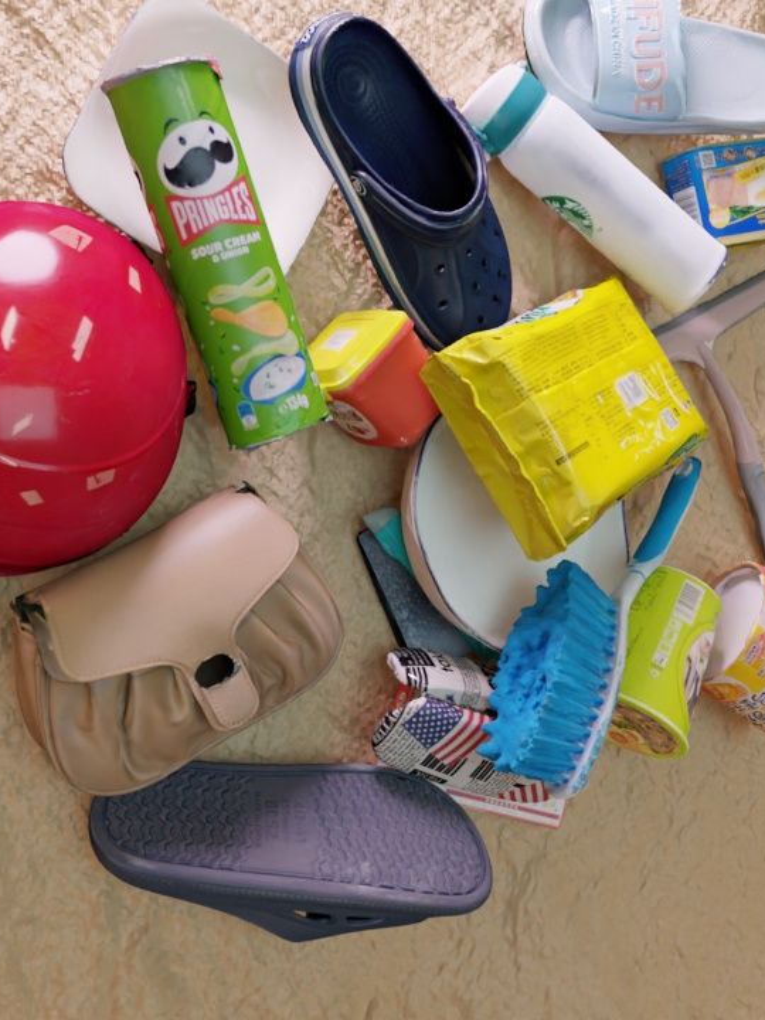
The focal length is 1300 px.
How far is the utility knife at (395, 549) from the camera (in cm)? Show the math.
Edges: (374, 510), (490, 661)
True span across the view ≈ 13.8 cm
Span in the image = √((490 − 374)² + (661 − 510)²) = 190 px
Depth = focal length × true span ÷ span in the image = 1300 × 13.8 ÷ 190 = 94.4 cm
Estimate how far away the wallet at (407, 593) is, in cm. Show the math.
Edges: (376, 510), (460, 657)
True span across the view ≈ 12.5 cm
Span in the image = √((460 − 376)² + (657 − 510)²) = 169 px
Depth = focal length × true span ÷ span in the image = 1300 × 12.5 ÷ 169 = 96.2 cm
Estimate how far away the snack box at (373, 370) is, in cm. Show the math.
Edges: (373, 309), (373, 446)
True span across the view ≈ 9.4 cm
Span in the image = 446 − 309 = 137 px
Depth = focal length × true span ÷ span in the image = 1300 × 9.4 ÷ 137 = 89.2 cm
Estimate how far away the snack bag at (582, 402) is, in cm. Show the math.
Edges: (468, 335), (584, 533)
True span across the view ≈ 16.4 cm
Span in the image = √((584 − 468)² + (533 − 335)²) = 229 px
Depth = focal length × true span ÷ span in the image = 1300 × 16.4 ÷ 229 = 93.1 cm
